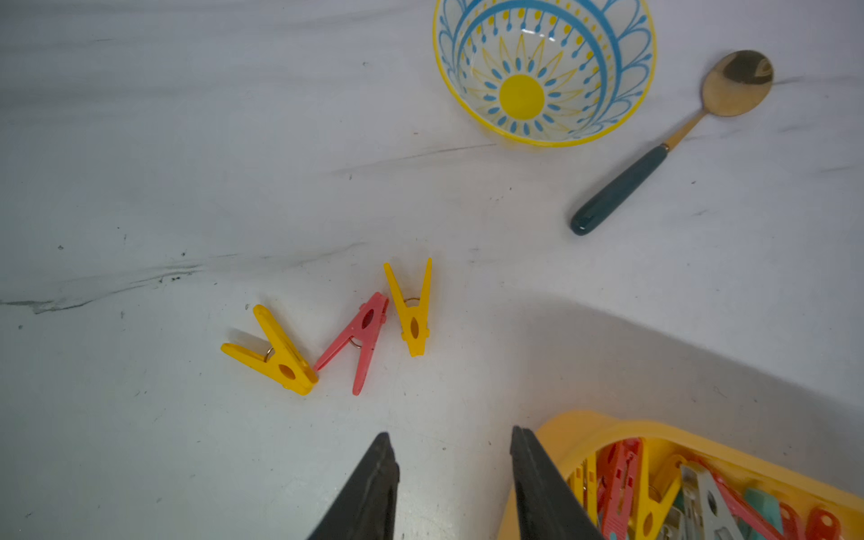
The horizontal offset in the image from the tool tip to the red clothespin at pixel (364, 329) is five centimetres to the left.
The horizontal offset in the image from the tool tip to the yellow clothespin at pixel (283, 366) is nine centimetres to the left.
The horizontal offset in the image from the tool tip to the bowl at pixel (547, 66) is seven centimetres to the right.
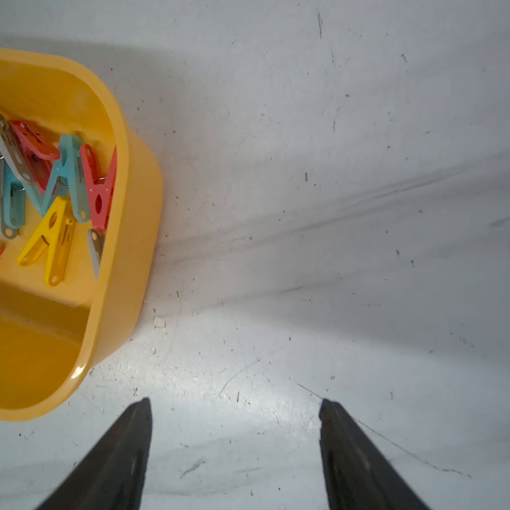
The horizontal offset in the image from the tool tip to the yellow box at pixel (3, 351) is fifteen centimetres to the left.
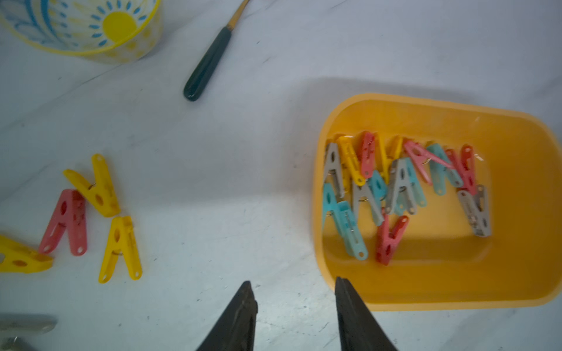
The horizontal offset in the image from the tool tip to the yellow clothespin at pixel (98, 193) is seventeen centimetres to the left.
